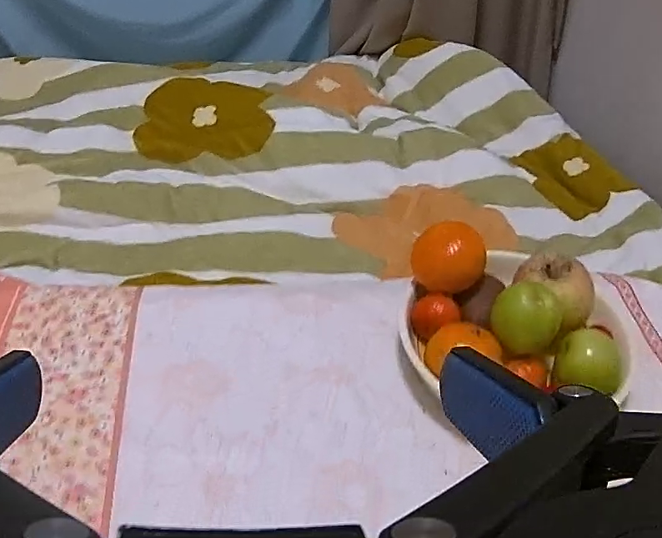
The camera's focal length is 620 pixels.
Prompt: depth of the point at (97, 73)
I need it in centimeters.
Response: 119.9

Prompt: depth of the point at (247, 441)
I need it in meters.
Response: 0.419

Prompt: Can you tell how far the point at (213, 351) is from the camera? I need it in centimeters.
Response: 48.3

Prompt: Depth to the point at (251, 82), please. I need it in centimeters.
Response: 129.8

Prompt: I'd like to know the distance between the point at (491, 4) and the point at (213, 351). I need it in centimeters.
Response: 136.3

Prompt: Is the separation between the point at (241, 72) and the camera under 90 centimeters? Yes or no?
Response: No.

